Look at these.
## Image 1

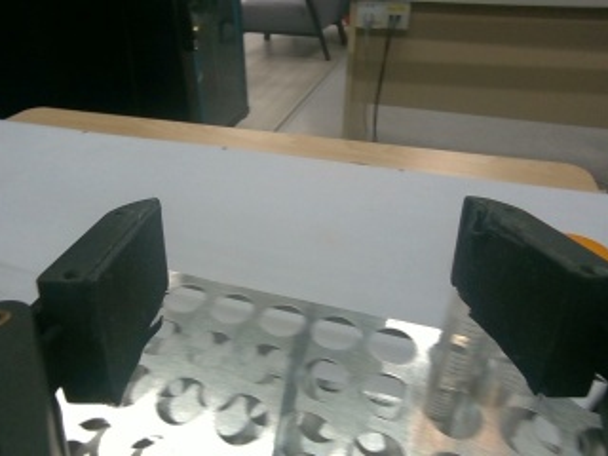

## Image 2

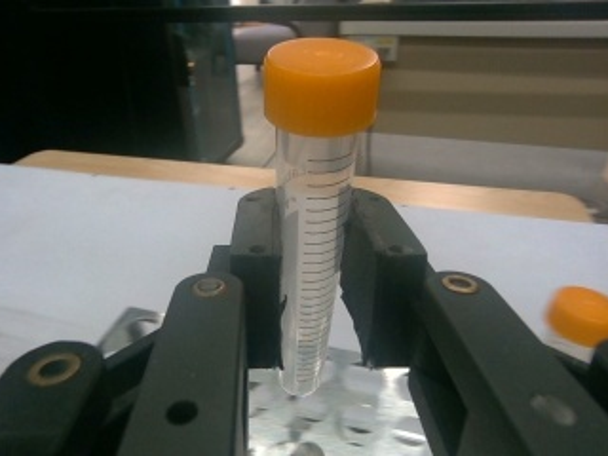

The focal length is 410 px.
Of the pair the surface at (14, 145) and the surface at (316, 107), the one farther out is the surface at (14, 145).
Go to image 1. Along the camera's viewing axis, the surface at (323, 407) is 14.6 centimetres out.
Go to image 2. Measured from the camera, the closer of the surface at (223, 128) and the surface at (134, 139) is the surface at (134, 139).
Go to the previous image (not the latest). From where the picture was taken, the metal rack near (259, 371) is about 15.7 centimetres away.
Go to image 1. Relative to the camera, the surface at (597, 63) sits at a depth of 130.3 centimetres.
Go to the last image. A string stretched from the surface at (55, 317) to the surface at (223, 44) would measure 181.4 centimetres.
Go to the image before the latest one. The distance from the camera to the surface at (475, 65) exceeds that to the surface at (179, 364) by 124.8 centimetres.
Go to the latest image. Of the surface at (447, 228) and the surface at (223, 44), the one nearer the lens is the surface at (447, 228).
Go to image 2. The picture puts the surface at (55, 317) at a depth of 31.9 centimetres.
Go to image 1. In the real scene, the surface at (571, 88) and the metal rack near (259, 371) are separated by 156.3 centimetres, point to point.
